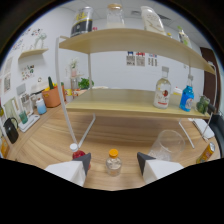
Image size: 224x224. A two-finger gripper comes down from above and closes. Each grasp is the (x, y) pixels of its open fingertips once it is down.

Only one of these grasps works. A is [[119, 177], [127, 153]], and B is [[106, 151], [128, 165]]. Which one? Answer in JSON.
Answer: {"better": "B", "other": "slips"}

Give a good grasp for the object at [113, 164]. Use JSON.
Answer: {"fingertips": [[105, 156], [123, 161]]}

